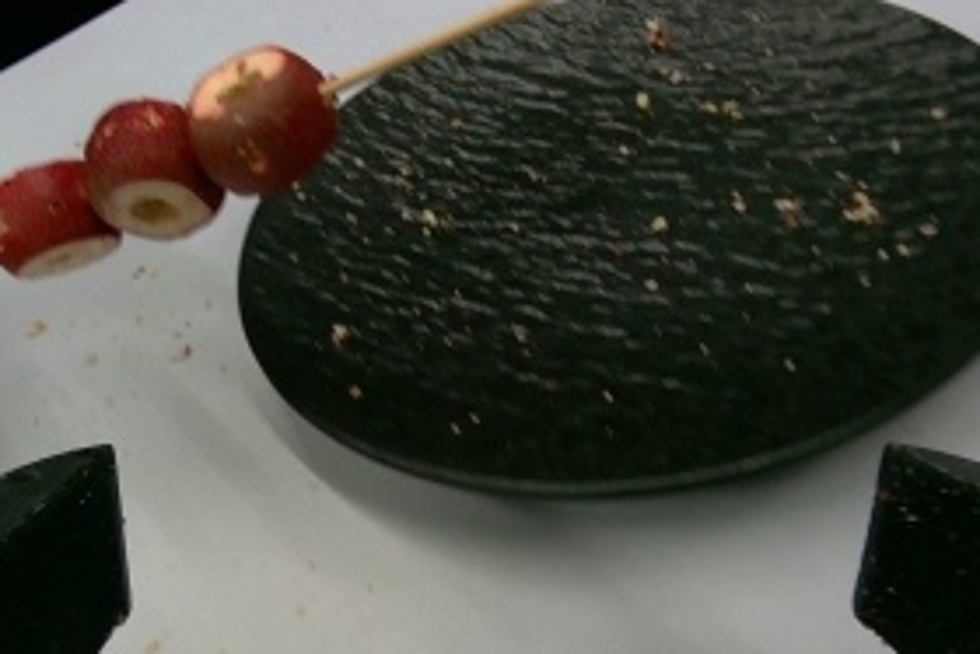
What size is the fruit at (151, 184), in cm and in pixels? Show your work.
Actual size ~ 2.9 cm
Opposite edges: (114, 106), (176, 235)
Apparent size = sqrt((176 - 114)**2 + (235 - 106)**2) = 143 px
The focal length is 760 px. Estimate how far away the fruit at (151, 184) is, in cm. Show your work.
Distance = focal length * actual size / apparent size = 760 * 2.9 / 143 = 15.4 cm
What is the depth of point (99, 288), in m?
0.28
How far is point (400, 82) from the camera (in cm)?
27.3
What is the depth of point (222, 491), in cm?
20.3
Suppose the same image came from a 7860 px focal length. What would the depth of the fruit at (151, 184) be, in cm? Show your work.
Distance = focal length * actual size / apparent size = 7860 * 2.9 / 143 = 159.4 cm
